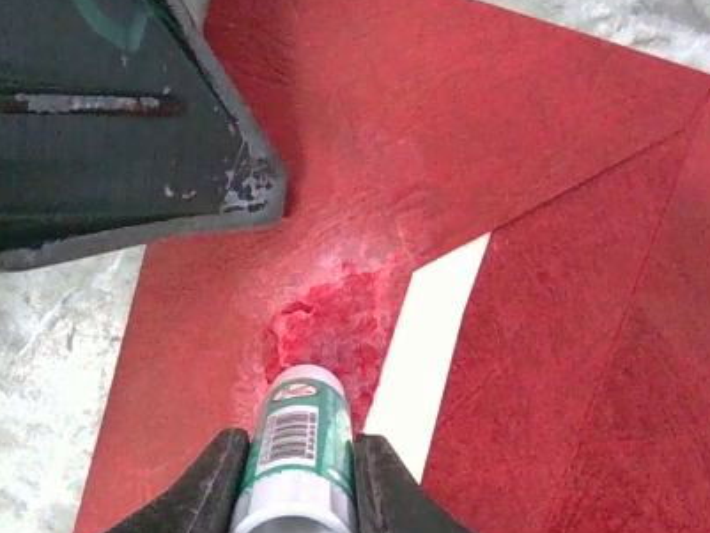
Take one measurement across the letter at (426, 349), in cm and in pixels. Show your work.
Physical size ≈ 1.4 cm
Endpoints: (391, 340), (451, 356)
Size in the image = √((451 − 391)² + (356 − 340)²) = 62 px
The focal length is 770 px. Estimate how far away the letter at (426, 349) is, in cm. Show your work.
Depth = focal length × physical size / size in the image = 770 × 1.4 / 62 = 17.4 cm
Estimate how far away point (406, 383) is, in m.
0.179
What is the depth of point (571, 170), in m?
0.169
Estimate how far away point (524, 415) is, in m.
0.179
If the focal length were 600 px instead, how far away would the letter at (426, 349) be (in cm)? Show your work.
Depth = focal length × physical size / size in the image = 600 × 1.4 / 62 = 13.5 cm
